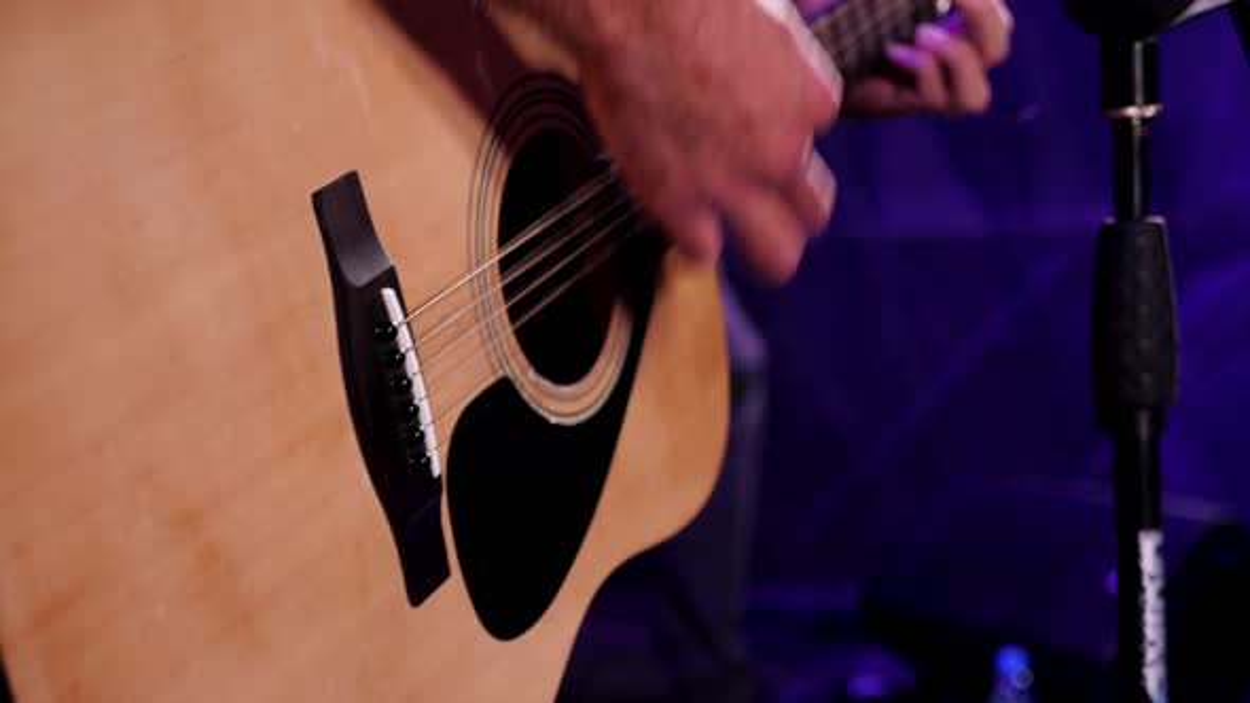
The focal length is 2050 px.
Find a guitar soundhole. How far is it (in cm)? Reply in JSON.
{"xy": [558, 257], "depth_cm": 81.5}
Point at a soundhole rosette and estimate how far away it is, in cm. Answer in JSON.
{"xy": [549, 255], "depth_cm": 80.7}
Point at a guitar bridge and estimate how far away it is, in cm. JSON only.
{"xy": [384, 384], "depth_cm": 70.5}
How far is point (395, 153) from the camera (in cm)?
72.0
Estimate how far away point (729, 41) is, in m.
0.72
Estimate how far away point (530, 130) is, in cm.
79.7
